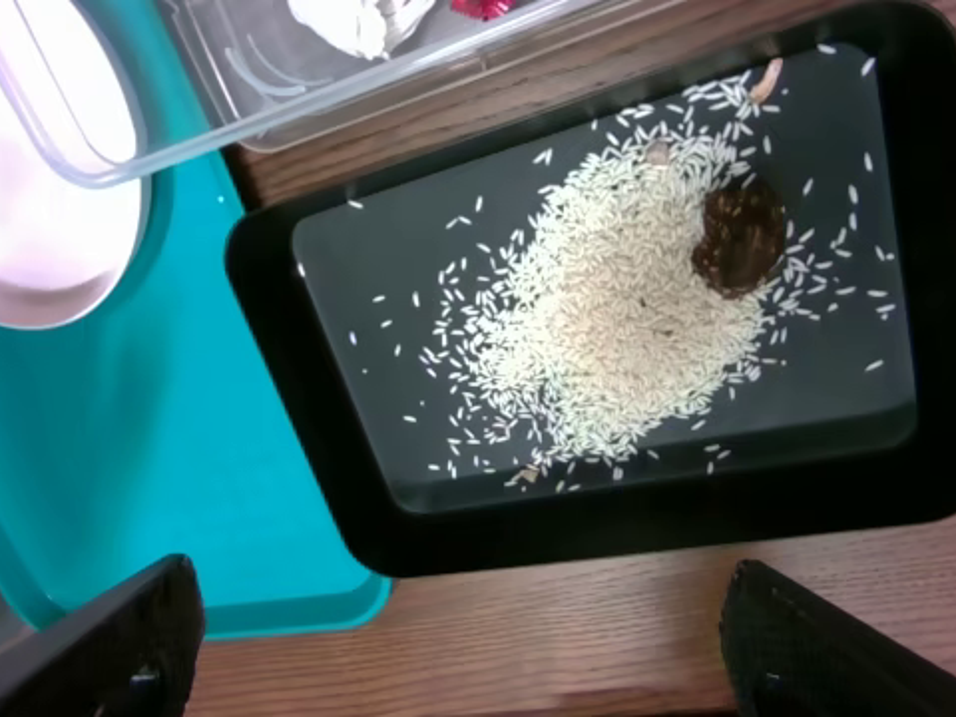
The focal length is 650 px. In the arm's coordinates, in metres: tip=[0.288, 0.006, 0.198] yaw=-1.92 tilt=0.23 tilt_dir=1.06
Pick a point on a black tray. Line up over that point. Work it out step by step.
Black tray: pixel (843, 437)
Spot straight below the gripper: (569, 261)
Error right in the image ≈ 0.124 m
Error up in the image ≈ -0.071 m
Image right, in the arm's axes = (cos(yaw), sin(yaw)) = (cos(-1.92), sin(-1.92)) = (-0.342, -0.940)
Image up, in the arm's axes = (-sin(yaw), cos(yaw)) = (0.940, -0.342)
Move = error right × image right + error up × image up = 0.124 × (-0.342, -0.940) + (-0.071) × (0.940, -0.342) = (-0.109, -0.092) m
New position = tip + move = (0.288, 0.006) + (-0.109, -0.092) = (0.179, -0.086) m
Length of the move = √((-0.109)² + (-0.092)²) = 0.143 m
Lined up already (within 0.02 m)? 0.143 ≥ 0.02, so no
